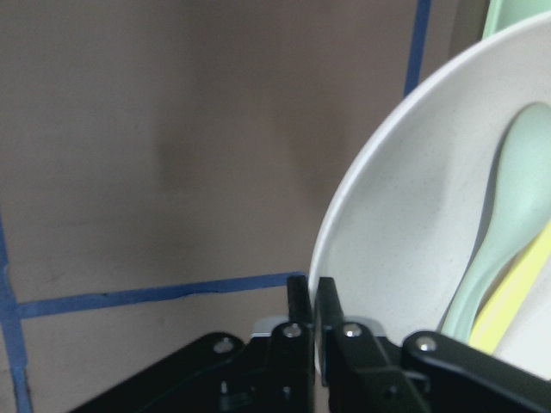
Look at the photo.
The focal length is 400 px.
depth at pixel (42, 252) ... 222 millimetres
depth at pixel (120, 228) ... 231 millimetres
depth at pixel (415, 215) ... 167 millimetres
